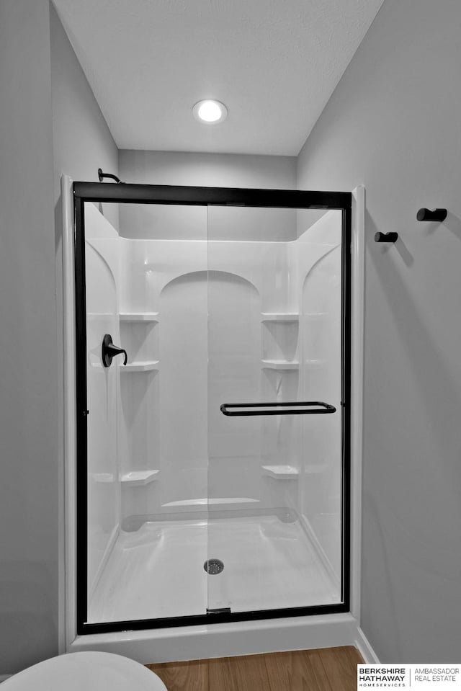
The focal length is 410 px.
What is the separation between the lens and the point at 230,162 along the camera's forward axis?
2.70 m

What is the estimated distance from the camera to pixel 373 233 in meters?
1.57

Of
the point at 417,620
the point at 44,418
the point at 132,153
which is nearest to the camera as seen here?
the point at 417,620

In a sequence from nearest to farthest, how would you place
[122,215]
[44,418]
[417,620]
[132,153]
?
[417,620] < [44,418] < [122,215] < [132,153]

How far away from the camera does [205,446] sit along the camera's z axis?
2.20 metres

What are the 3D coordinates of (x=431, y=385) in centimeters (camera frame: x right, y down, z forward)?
(59, 12, 120)

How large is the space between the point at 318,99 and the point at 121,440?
206 cm

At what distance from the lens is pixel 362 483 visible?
168 centimetres

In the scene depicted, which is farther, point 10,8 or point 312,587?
point 312,587

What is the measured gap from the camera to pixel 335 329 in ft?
5.71

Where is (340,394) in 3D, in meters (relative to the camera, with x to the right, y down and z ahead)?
(0.47, 0.21, 1.73)

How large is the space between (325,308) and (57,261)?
1.08m

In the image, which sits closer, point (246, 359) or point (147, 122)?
point (246, 359)

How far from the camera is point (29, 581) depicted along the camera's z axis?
1.51m

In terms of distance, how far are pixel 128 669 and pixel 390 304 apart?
153cm

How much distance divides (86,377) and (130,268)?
84 cm

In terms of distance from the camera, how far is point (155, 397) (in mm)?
2387

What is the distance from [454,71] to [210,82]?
121 centimetres

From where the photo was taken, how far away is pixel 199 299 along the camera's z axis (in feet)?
8.04

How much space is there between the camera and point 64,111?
158 cm

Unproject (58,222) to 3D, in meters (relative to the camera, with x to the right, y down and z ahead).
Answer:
(-0.64, -0.46, 1.51)

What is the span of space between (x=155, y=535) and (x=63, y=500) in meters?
0.80
